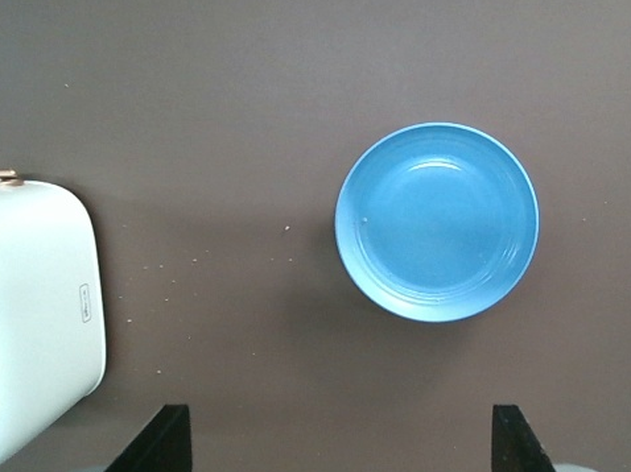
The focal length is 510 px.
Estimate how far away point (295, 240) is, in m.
0.53
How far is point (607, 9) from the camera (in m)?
0.49
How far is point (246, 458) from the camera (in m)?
0.57
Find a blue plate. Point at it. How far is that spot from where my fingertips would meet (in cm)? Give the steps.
Where the fingertips would meet: pixel (343, 414), depth ≈ 16.4 cm
Blue plate: pixel (437, 208), depth ≈ 51.4 cm
Forward = object depth − fingertip depth = 51.4 − 16.4 = 35.0 cm
Right of the fingertips ≈ 7.3 cm
Down from the fingertips ≈ -7.5 cm
Distance = √(forward² + right² + down²) = √(35.0² + 7.3² + (-7.5)²) = 36.5 cm
